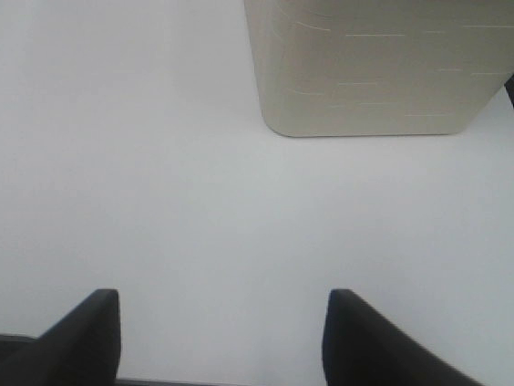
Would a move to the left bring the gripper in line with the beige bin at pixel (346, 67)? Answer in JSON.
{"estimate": false}
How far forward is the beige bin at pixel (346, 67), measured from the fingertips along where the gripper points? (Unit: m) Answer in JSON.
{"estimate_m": 0.284}
